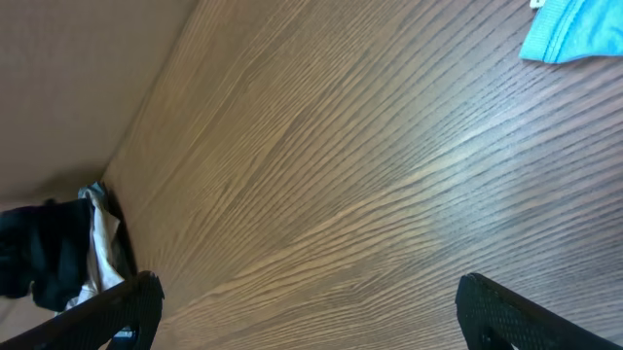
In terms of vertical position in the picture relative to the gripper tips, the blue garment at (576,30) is further up.
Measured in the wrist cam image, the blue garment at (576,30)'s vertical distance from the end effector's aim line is 71 mm up.
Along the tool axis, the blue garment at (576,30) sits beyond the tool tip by 132 mm.
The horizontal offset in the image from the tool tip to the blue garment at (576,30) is 157 mm right.
